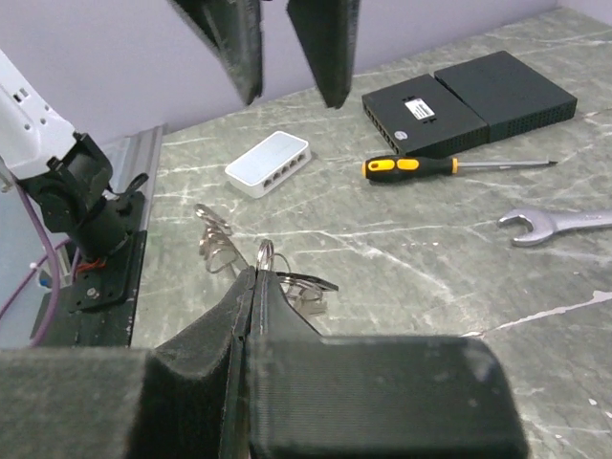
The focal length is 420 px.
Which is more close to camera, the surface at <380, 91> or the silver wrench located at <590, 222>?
the silver wrench located at <590, 222>
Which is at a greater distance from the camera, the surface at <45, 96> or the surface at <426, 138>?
the surface at <45, 96>
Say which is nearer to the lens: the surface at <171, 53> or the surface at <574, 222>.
the surface at <574, 222>
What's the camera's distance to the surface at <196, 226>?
52.0 cm
